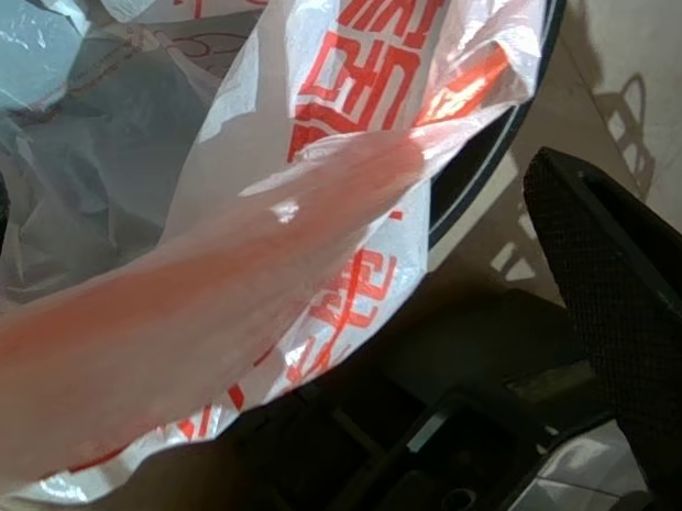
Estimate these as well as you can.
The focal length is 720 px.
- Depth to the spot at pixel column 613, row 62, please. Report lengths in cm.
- Maybe 75.3 cm.
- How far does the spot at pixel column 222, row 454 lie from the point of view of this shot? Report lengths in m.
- Close to 0.618 m.
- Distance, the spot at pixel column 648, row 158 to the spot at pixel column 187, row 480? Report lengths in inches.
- Looks like 23.1 in.
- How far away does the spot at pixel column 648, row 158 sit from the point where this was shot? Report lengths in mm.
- Somewhere near 835 mm.
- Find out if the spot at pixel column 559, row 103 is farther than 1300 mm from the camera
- nope
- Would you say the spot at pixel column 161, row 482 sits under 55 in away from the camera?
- yep
